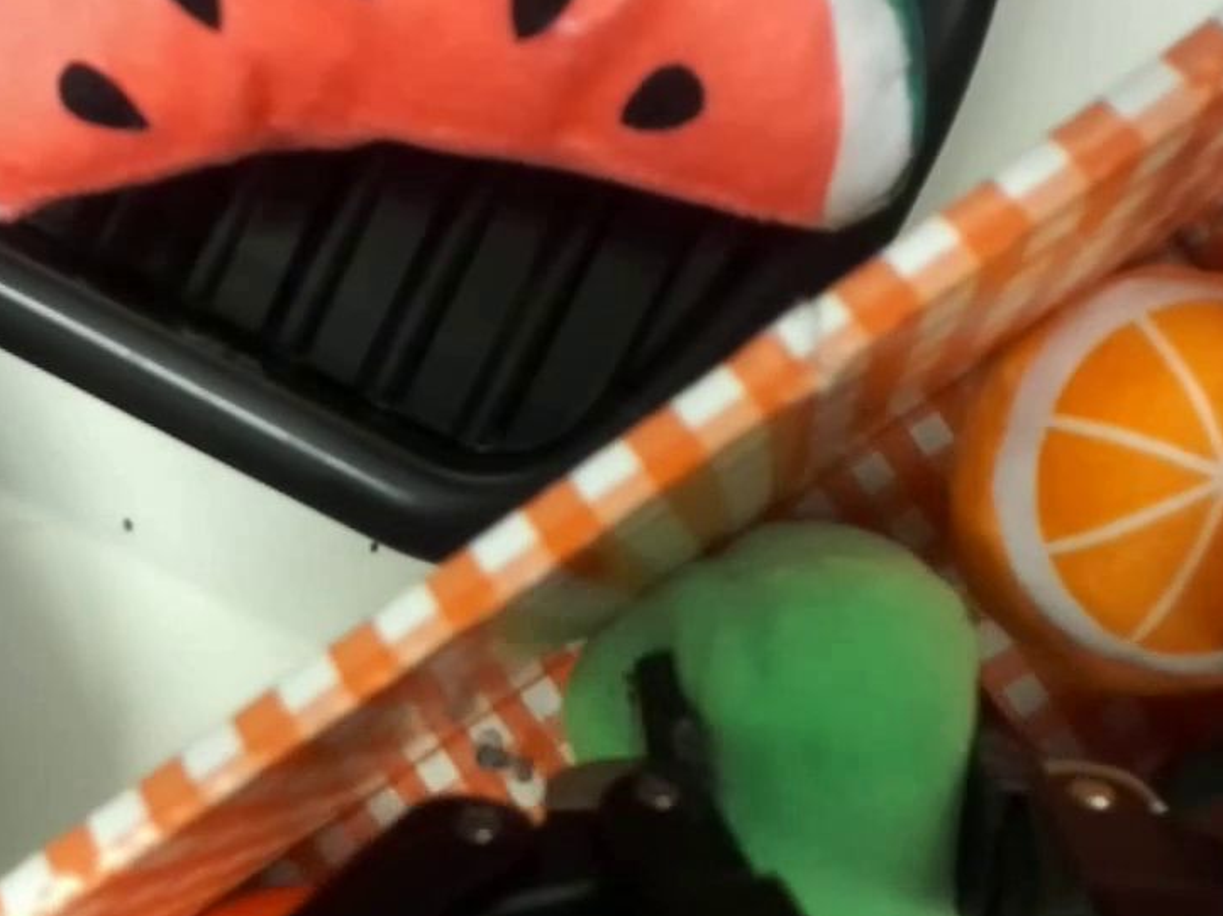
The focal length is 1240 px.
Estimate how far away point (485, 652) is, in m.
0.128
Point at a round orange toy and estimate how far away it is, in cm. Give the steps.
Pixel: (1144, 412)
Edge pixels: (1071, 674), (1211, 275)
Size in the image = √((1211 - 1071)² + (674 - 275)²) = 423 px
Actual size ≈ 5.4 cm
Distance = focal length × actual size / size in the image = 1240 × 5.4 / 423 = 15.8 cm
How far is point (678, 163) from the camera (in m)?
0.150
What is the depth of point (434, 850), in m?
0.115
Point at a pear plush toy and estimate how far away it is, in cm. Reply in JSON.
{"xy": [812, 629], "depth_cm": 14.5}
